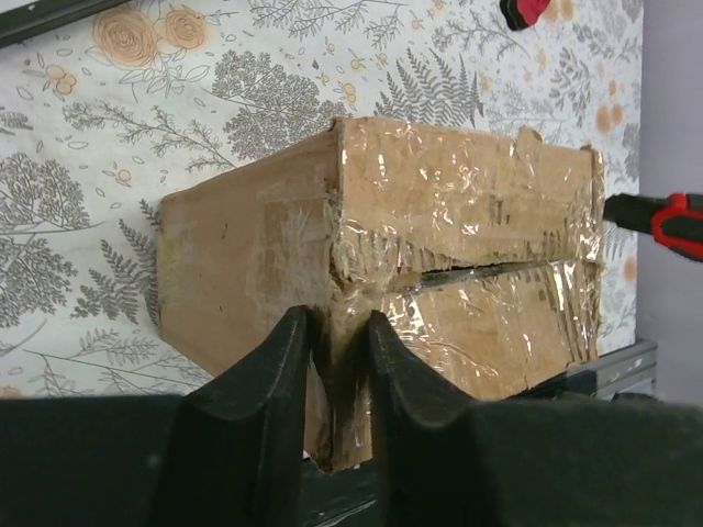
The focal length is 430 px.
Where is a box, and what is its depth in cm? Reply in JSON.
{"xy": [399, 219], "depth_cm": 13.9}
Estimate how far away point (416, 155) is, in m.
0.143
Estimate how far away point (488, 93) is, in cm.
47.6
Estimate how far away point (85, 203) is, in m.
0.279
